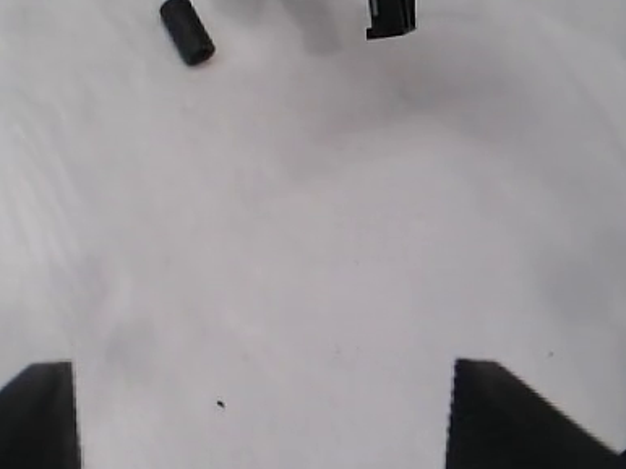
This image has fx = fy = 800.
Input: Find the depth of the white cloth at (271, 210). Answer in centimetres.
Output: Around 41.0 cm.
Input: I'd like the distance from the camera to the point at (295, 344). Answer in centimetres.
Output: The camera is 38.5 cm from the point at (295, 344).
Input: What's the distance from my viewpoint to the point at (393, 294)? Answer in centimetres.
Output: About 42.3 cm.
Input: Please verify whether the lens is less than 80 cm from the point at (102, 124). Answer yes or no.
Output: Yes
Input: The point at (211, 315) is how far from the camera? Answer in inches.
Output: Roughly 14.6 in from the viewpoint.
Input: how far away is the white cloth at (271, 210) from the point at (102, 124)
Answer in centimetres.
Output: Estimated: 9.5 cm.
